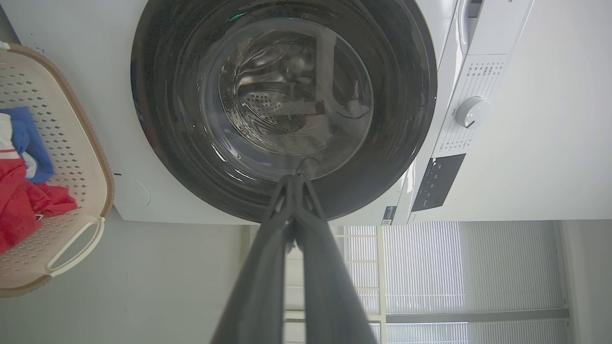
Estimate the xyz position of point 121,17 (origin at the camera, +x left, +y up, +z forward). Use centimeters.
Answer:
(27.9, 22.8, 34.2)

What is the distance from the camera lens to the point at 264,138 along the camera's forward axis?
0.502 m

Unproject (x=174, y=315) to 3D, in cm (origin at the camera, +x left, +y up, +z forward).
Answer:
(50.1, -58.1, 88.2)

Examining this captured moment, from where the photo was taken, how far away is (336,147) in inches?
18.63

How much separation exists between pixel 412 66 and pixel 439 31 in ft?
0.238

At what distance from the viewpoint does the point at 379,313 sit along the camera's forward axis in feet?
6.850

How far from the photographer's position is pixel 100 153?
407mm

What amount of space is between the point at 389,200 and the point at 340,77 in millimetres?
298

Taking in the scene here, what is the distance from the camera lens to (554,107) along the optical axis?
17.03 inches

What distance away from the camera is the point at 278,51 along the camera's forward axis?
39.9 centimetres

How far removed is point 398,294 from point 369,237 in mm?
574

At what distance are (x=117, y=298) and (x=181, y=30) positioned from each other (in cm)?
71.8

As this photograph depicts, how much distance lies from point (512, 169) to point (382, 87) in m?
0.413

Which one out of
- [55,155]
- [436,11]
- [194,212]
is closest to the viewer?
[436,11]

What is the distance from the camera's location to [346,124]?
448 millimetres

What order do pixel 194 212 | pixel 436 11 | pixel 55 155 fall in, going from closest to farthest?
pixel 436 11, pixel 55 155, pixel 194 212

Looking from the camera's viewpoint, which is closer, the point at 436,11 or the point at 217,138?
the point at 436,11

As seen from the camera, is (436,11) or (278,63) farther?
(278,63)

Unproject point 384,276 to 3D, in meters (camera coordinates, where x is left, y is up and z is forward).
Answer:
(-0.735, -1.013, 2.107)

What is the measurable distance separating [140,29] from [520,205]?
2.998 feet

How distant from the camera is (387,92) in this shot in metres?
0.373

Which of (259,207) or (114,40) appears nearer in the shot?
(114,40)

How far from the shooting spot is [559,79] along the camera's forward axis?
1.307 ft
